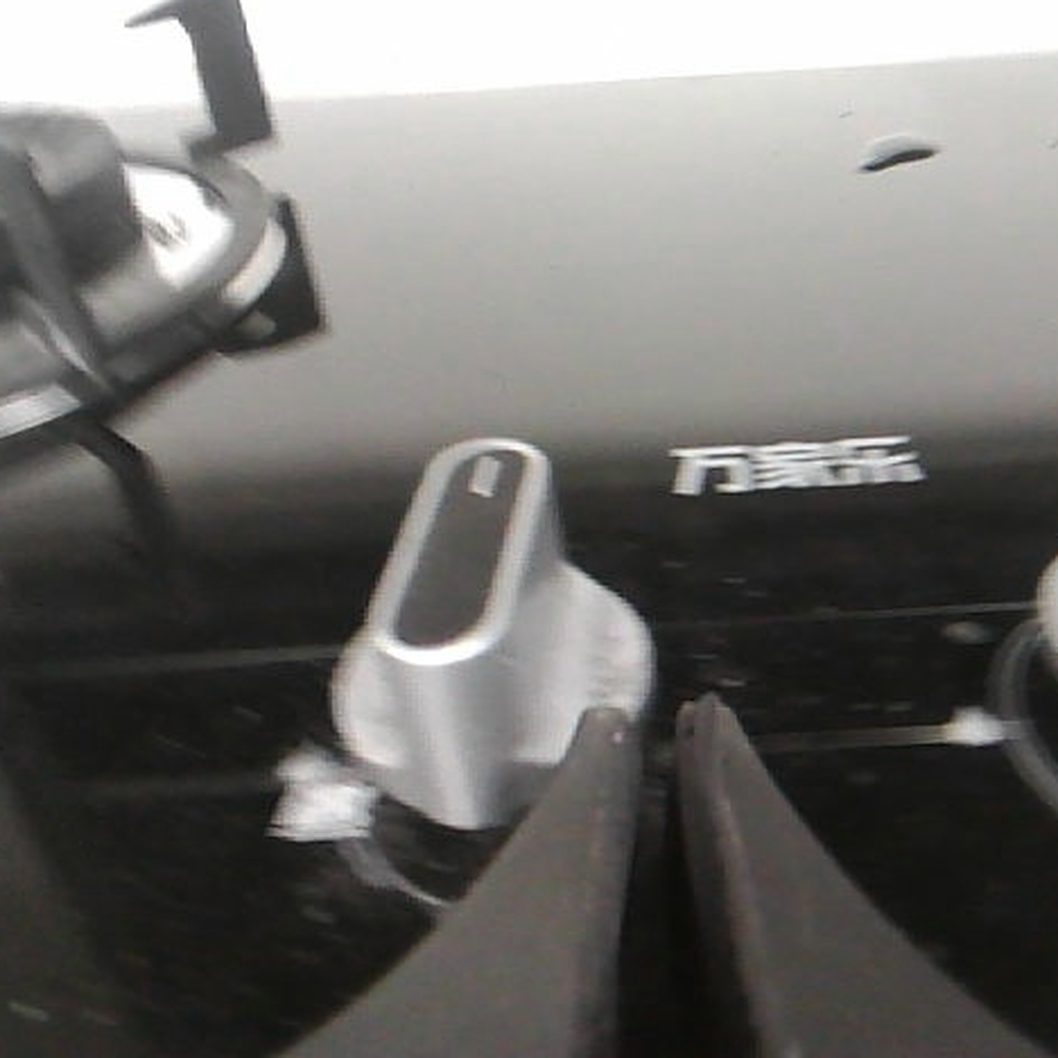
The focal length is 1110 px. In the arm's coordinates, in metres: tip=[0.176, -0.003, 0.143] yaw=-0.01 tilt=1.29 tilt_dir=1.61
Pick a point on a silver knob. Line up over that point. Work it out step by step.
Silver knob: pixel (478, 629)
Going straight down, the gripper lands at: (682, 964)
Error right in the picture: about -0.020 m
Error up in the picture: about 0.018 m
Picture right, in the arm's axes = (cos(yaw), sin(yaw)) = (cos(-0.01), sin(-0.01)) = (1.000, -0.010)
Picture up, in the arm's axes = (-sin(yaw), cos(yaw)) = (0.010, 1.000)
Move = error right * picture right + error up * picture up = -0.020 * (1.000, -0.010) + 0.018 * (0.010, 1.000) = (-0.020, 0.018) m
Target = tip + move = (0.176, -0.003) + (-0.020, 0.018) = (0.156, 0.015) m
Distance to move = sqrt((-0.020)^2 + 0.018^2) = 0.027 m
Lined up before moving (within 0.02 m)? 0.027 >= 0.02, so no
